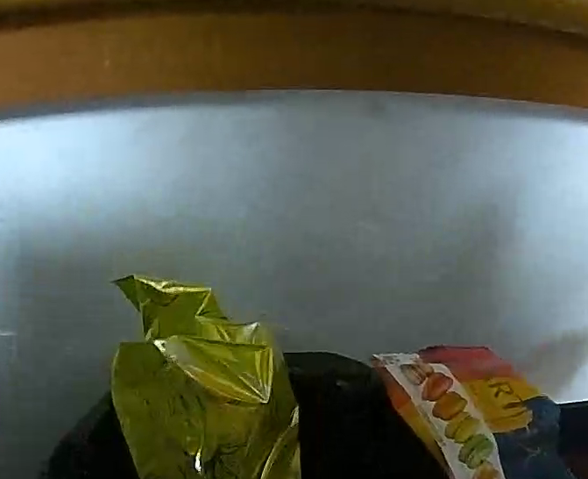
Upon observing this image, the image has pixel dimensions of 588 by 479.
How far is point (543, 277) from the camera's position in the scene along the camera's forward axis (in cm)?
42.2

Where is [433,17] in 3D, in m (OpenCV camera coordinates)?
(0.049, -0.078, 0.216)

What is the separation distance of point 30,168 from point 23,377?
6.78 inches

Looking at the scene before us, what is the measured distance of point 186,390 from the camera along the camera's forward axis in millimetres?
135

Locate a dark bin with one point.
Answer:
(345, 411)

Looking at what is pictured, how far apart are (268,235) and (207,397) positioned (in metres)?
0.20

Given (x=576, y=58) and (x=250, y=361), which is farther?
(x=576, y=58)

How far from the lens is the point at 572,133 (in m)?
0.32

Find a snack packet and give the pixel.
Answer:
[468, 438]

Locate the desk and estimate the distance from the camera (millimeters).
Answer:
(170, 52), 208 millimeters

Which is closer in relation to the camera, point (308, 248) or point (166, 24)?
point (166, 24)

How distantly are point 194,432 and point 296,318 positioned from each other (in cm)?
25.8

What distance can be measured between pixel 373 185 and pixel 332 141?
3.8 centimetres

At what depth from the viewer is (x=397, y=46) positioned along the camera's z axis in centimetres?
22.7

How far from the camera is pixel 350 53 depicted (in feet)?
0.74

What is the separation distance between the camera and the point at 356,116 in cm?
28.2

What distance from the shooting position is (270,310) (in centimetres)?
38.1

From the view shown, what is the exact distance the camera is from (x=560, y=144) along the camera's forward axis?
1.064ft

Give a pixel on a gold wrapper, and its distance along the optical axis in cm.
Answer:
[209,429], 13.4 cm

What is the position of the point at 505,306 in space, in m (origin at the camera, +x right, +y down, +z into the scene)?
(0.147, 0.042, 0.439)

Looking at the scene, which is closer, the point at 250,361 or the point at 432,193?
the point at 250,361
